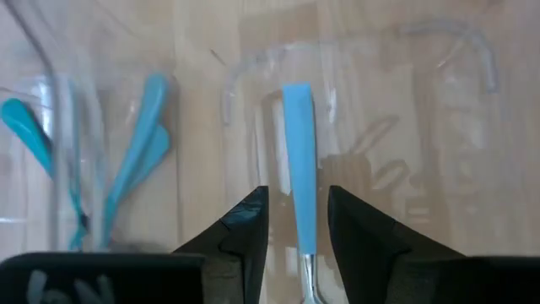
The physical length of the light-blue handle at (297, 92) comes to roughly 9 cm.
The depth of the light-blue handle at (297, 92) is 15 cm.
